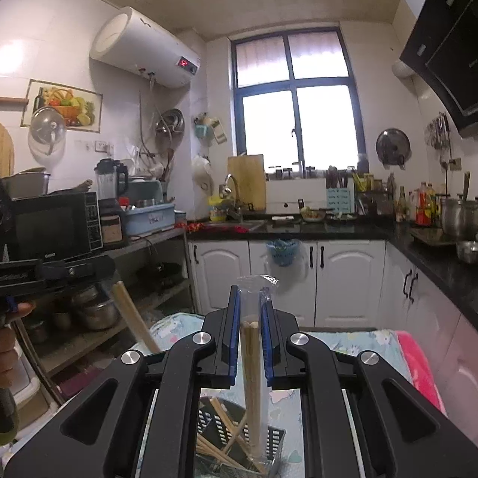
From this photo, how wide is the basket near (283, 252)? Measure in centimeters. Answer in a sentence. It's about 14.4 cm across.
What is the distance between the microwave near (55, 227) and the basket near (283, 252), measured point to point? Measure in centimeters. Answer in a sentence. That's roughly 109.3 cm.
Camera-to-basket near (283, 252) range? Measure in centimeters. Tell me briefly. Around 121.8 cm.
